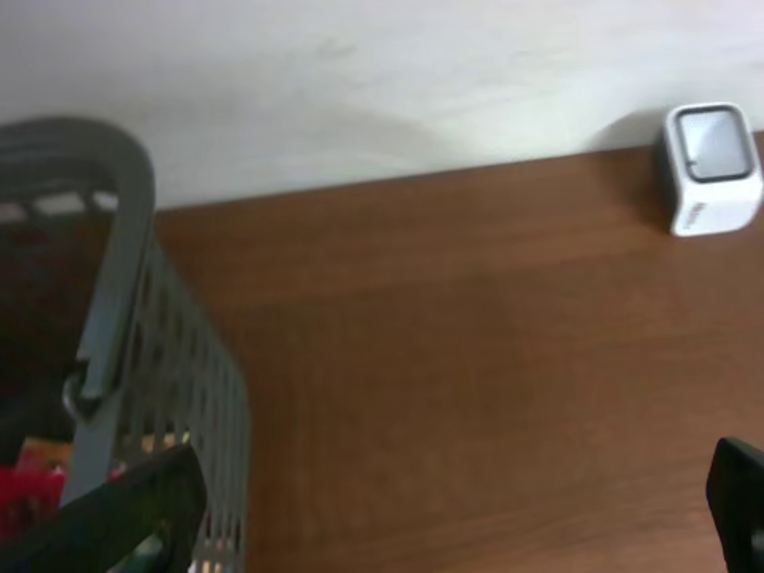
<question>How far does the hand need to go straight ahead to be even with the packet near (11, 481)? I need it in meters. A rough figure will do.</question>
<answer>0.19 meters</answer>
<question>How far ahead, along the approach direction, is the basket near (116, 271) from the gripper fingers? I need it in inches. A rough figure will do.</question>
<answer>5 inches</answer>
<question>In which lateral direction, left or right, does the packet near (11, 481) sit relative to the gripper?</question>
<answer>Left</answer>
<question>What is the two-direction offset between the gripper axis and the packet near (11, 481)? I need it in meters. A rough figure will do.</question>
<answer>Left 0.31 meters and down 0.21 meters</answer>
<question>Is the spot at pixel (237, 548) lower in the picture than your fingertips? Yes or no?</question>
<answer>Yes</answer>
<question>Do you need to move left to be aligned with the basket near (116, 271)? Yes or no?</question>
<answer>Yes</answer>
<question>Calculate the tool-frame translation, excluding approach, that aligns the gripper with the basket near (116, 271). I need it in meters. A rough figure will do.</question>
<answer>Left 0.15 meters and down 0.02 meters</answer>
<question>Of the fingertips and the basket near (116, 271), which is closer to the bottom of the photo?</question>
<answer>The fingertips</answer>
